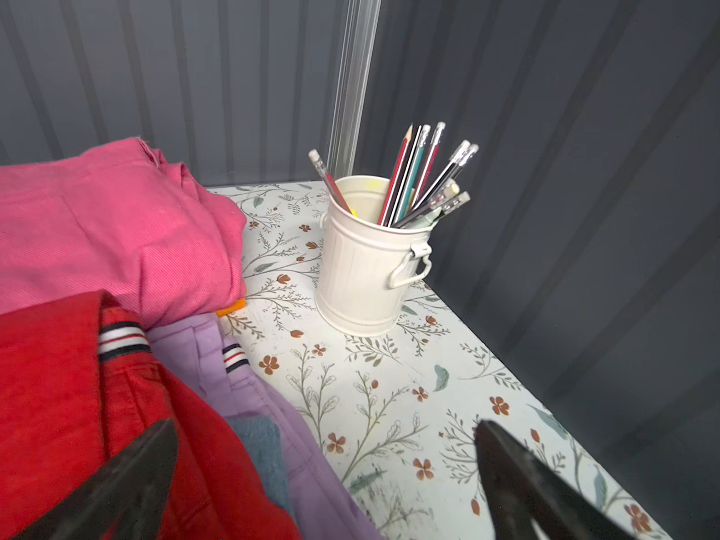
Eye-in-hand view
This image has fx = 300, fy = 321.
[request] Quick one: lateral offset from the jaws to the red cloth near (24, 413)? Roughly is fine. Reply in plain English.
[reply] I'd say 120 millimeters to the left.
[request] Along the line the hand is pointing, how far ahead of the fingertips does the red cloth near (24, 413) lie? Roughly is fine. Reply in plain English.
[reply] 18 millimeters along the approach axis.
